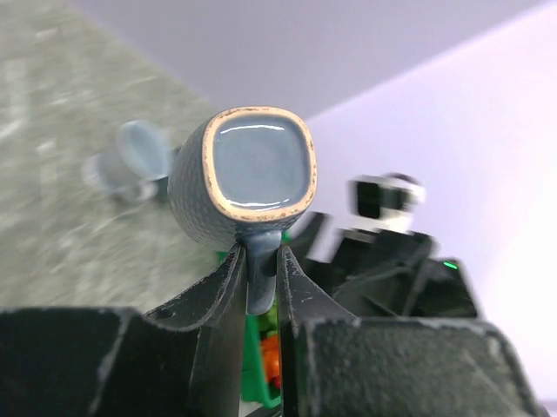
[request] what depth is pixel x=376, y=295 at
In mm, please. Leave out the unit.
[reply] 269
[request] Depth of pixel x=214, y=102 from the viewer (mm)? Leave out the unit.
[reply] 876
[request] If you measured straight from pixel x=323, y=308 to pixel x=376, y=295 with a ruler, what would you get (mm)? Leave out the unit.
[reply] 206
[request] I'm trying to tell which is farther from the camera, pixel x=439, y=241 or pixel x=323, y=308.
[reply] pixel x=439, y=241
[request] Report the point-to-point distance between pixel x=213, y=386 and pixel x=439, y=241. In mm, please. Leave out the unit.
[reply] 828
